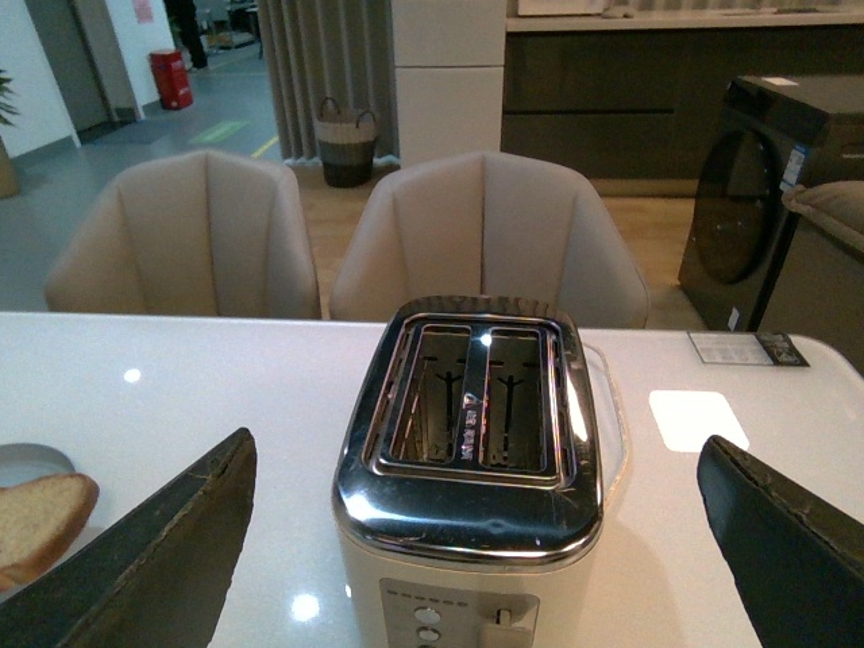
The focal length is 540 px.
Is the toaster at pixel (473, 474) positioned less than 50 cm from the arm's fingertips? Reply YES or NO.
YES

